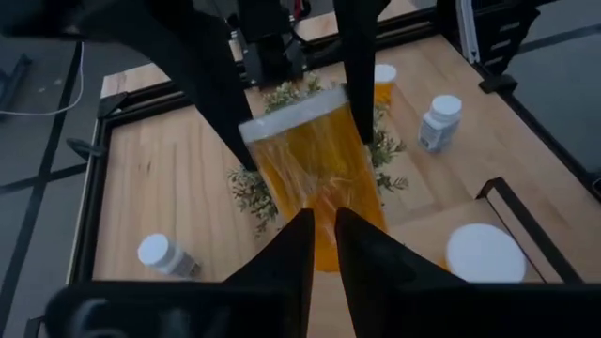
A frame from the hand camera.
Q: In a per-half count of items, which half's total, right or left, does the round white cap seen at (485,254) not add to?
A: left
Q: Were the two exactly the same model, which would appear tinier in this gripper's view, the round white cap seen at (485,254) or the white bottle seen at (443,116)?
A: the white bottle
